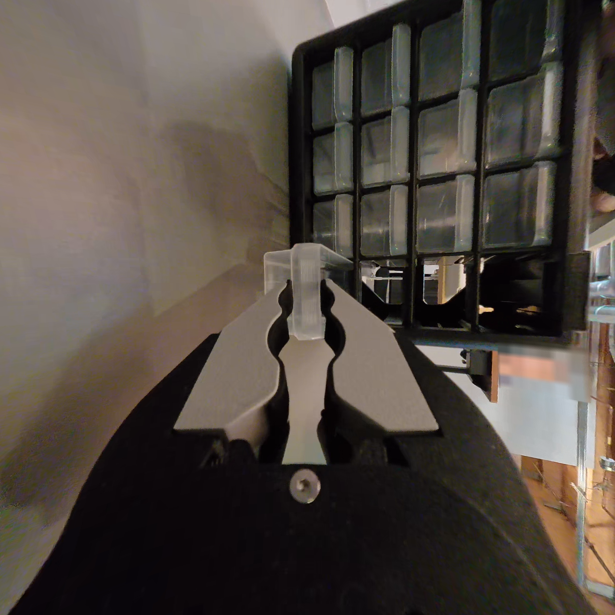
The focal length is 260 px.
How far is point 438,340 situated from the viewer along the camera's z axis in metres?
0.203

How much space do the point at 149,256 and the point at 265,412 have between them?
96mm

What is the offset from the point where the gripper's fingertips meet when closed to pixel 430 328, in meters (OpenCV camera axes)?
(0.098, 0.032, 0.055)

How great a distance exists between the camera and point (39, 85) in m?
0.085

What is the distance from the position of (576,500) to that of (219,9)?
6.244 metres

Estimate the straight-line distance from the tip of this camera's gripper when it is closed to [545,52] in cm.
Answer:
21.6

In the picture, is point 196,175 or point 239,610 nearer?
point 239,610

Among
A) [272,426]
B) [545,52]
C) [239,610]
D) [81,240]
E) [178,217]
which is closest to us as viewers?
[239,610]

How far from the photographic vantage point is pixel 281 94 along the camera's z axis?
0.758ft

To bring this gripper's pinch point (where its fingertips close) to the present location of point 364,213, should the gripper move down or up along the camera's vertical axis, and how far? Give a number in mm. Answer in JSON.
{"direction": "up", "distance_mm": 69}

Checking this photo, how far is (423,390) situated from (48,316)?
0.124 meters

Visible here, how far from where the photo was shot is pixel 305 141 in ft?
0.770

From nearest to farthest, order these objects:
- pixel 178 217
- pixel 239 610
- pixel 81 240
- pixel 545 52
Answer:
1. pixel 239 610
2. pixel 81 240
3. pixel 178 217
4. pixel 545 52

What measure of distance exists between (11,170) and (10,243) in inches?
0.88

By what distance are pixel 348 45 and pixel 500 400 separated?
4.930m

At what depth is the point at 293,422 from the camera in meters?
0.264

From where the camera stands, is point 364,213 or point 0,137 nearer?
point 0,137

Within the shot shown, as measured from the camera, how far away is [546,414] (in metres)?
3.671

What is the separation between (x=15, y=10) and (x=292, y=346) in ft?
0.770

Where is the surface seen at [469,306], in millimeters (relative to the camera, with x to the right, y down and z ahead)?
(128, -1, 203)

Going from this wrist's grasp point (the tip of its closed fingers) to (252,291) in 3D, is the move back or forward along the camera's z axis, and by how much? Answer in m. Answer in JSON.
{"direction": "forward", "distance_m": 0.043}

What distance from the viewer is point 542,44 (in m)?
0.172

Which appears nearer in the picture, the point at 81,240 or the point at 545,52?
the point at 81,240

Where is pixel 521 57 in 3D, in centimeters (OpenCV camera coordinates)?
(14.8, -17.3, 17.8)

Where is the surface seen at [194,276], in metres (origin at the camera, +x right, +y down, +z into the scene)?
(-0.063, -0.017, 0.145)

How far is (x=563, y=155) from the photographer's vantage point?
0.555ft

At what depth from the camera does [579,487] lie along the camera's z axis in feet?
11.158
